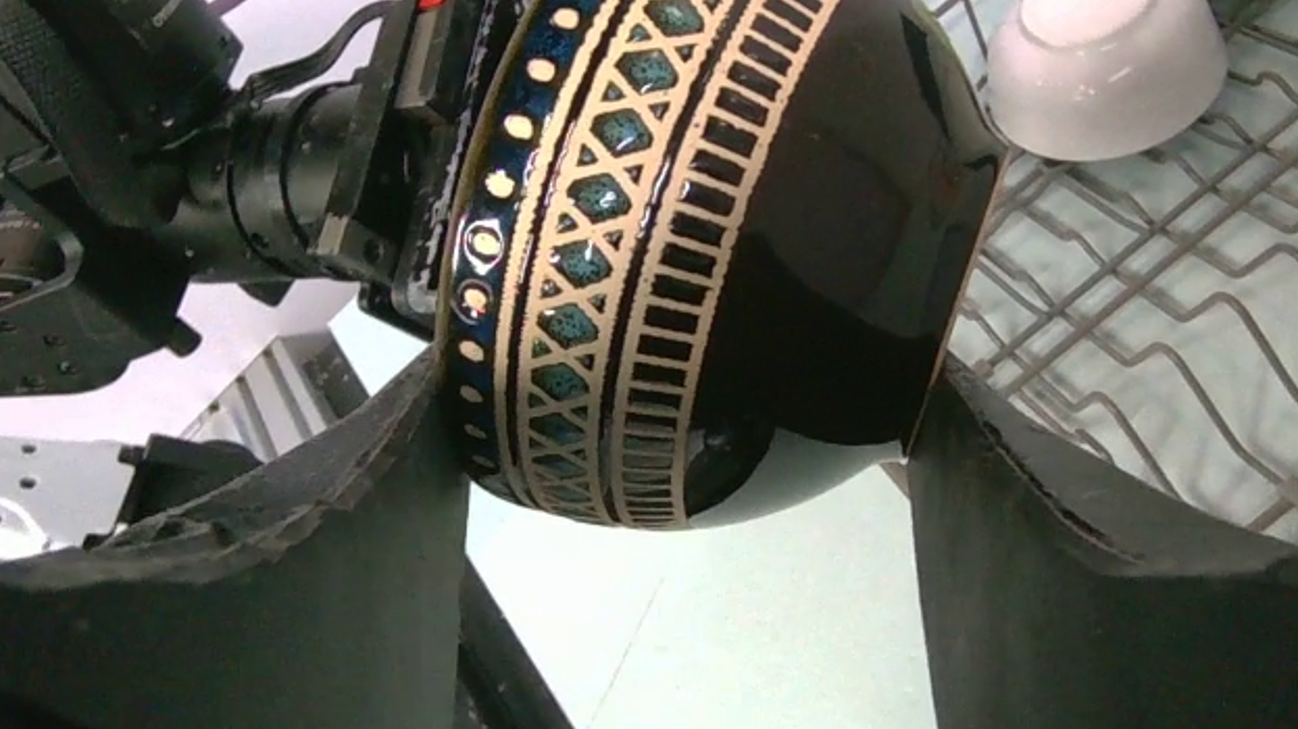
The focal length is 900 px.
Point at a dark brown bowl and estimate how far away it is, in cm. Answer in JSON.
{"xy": [728, 176], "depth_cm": 10.5}
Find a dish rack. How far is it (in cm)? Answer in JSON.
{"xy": [1184, 282], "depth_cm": 37.8}
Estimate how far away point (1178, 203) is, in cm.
40.0
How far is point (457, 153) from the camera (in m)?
0.222
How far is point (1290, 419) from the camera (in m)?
0.325
